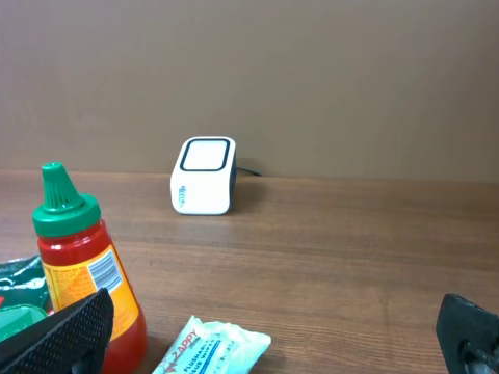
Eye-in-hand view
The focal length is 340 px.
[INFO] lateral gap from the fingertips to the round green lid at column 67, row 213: 13.7 centimetres left
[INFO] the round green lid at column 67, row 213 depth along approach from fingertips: 11.9 centimetres
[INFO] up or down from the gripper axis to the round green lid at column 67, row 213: down
